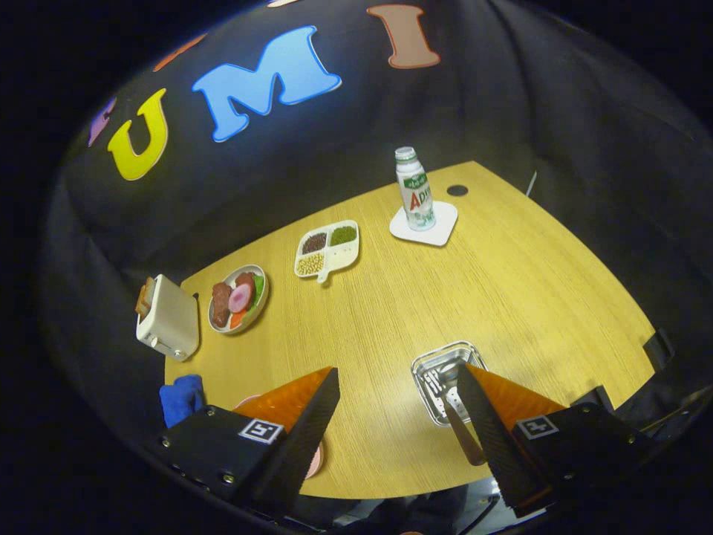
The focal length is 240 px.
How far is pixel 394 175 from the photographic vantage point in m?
0.657

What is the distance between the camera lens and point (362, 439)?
26.5cm

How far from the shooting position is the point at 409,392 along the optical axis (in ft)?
0.974

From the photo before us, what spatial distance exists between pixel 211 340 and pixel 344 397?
388 millimetres

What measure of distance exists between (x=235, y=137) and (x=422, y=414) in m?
0.760

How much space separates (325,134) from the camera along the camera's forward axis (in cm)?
51.8

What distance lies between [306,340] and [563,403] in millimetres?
449

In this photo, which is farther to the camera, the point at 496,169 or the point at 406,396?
the point at 496,169

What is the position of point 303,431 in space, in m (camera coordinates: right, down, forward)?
(-0.027, 0.077, 0.075)

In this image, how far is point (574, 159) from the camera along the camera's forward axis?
398 mm

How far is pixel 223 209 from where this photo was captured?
61.5 cm

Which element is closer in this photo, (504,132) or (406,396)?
(406,396)

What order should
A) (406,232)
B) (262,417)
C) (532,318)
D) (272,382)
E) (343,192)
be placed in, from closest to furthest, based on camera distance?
(262,417), (532,318), (272,382), (406,232), (343,192)

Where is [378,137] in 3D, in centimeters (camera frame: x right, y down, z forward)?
(4.1, -39.6, 54.9)

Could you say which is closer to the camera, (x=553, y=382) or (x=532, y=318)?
(x=553, y=382)

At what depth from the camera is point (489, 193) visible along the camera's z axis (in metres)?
0.524

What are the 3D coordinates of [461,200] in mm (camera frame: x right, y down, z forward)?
(256, -195, 536)

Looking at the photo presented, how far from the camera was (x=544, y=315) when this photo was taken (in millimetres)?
290

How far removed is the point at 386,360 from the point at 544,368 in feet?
0.811

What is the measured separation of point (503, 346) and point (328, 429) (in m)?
0.311

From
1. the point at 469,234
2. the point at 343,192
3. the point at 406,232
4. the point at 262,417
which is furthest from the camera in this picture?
the point at 343,192

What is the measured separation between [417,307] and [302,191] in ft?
1.595

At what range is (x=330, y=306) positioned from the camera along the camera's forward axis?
45.3cm
